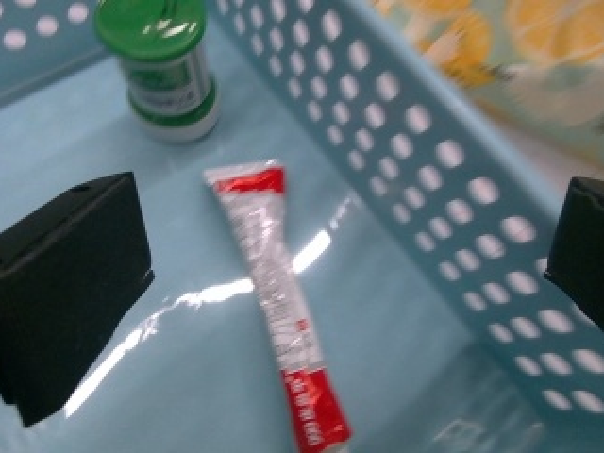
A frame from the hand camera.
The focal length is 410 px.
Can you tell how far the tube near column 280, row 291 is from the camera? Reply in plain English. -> 15.4 centimeters or so.
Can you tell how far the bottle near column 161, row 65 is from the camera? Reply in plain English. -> 15.0 centimeters or so.
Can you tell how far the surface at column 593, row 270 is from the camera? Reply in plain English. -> 7.4 centimeters or so.
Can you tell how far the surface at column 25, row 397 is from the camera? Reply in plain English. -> 6.1 centimeters or so.
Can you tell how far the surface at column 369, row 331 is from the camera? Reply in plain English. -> 17.0 centimeters or so.
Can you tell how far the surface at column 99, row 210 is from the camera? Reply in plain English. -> 7.1 centimeters or so.
